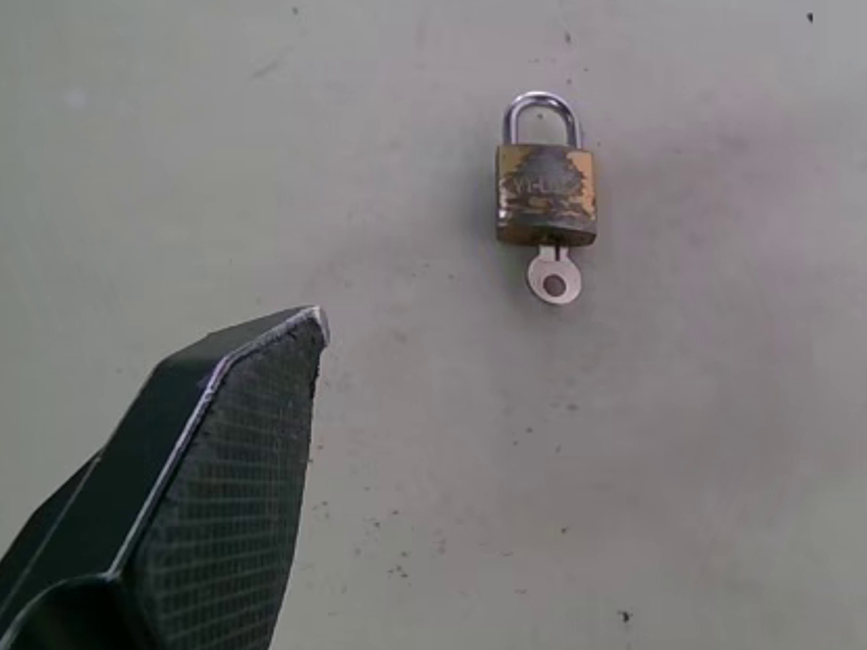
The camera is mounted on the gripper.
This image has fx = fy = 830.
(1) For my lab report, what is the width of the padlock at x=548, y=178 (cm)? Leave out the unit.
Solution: 2.4
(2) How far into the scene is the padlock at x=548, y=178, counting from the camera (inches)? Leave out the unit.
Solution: 7.8
